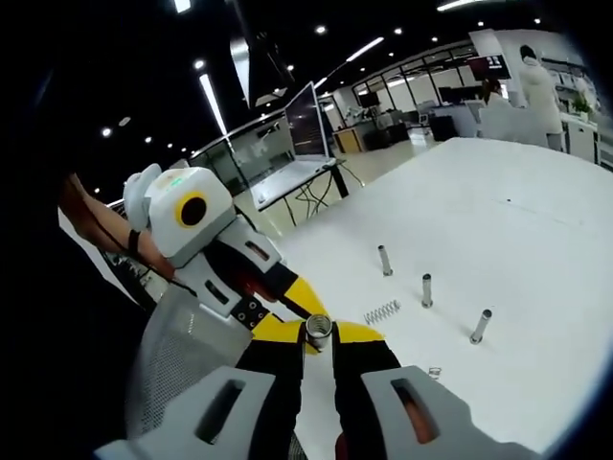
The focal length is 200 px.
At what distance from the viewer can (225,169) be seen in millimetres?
5452

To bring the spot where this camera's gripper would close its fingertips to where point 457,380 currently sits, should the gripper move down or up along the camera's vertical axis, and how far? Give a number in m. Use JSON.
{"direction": "down", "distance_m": 0.099}

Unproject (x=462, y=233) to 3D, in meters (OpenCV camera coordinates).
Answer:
(0.283, -0.002, 0.315)

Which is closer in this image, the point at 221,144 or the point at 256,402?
the point at 256,402

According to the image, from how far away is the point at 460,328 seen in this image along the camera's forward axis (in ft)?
0.614

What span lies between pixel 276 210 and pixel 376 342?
3.401m

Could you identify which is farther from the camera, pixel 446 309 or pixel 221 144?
pixel 221 144

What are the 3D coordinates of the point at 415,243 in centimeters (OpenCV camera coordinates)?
(19.4, 1.8, 35.6)

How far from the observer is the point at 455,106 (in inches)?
112.56

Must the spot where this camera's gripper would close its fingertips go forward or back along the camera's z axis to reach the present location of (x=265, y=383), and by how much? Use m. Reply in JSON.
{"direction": "back", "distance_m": 0.074}

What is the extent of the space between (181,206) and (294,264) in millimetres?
371

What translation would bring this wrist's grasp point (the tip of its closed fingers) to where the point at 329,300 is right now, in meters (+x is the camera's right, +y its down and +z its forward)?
(0.021, 0.051, 0.209)

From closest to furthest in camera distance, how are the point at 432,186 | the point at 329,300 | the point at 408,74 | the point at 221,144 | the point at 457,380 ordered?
the point at 457,380 < the point at 329,300 < the point at 432,186 < the point at 408,74 < the point at 221,144

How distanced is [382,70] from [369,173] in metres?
3.933

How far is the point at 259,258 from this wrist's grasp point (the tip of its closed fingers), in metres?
0.074

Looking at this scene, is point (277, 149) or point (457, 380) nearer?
point (457, 380)

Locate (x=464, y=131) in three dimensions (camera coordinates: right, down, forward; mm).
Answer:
(3094, -2122, 2945)

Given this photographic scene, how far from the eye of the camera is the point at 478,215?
328 mm

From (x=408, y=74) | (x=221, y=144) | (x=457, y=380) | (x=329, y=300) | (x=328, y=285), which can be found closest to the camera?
(x=457, y=380)

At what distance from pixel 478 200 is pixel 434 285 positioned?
0.909 feet

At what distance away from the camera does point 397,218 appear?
0.457 meters

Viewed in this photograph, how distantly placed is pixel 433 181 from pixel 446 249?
32.0cm

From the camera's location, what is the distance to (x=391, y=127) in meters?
4.279

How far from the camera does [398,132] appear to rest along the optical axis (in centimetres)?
432.3

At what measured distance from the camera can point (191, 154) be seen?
5.024 meters

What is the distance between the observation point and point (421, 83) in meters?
3.836

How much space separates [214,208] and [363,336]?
0.133m
